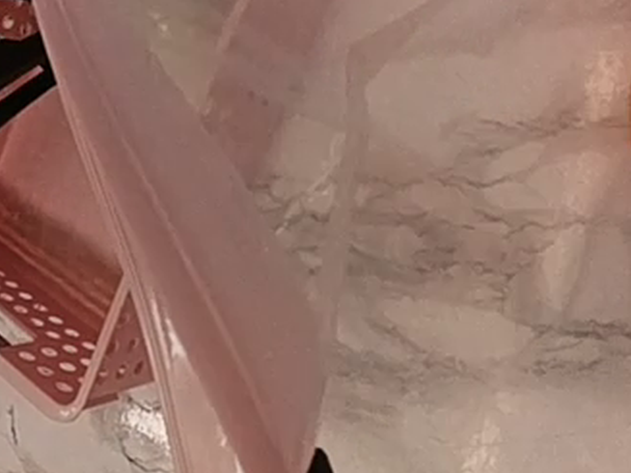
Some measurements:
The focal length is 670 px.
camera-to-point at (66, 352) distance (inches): 13.2
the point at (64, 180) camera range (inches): 15.6
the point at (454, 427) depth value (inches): 11.9
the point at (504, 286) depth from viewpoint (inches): 11.6
